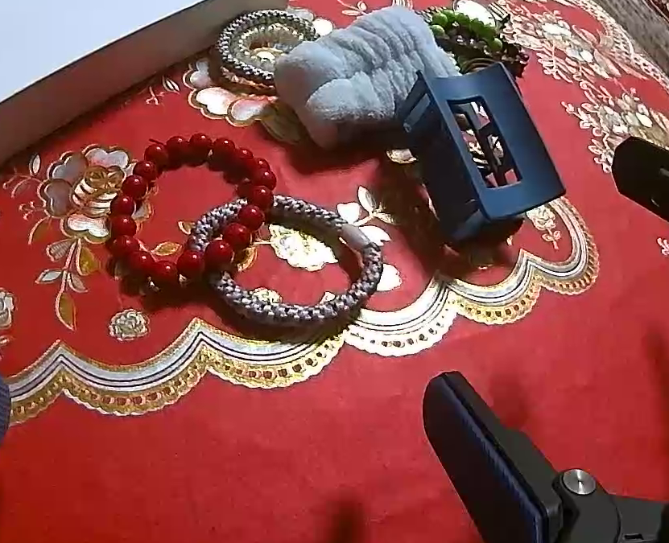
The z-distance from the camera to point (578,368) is one hundred eighty-one millimetres.
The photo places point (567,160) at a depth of two hundred forty-nine millimetres.
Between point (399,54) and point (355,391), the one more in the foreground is point (355,391).
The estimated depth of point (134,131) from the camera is one hundred ninety-two millimetres.
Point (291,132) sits two hundred ten millimetres from the camera.
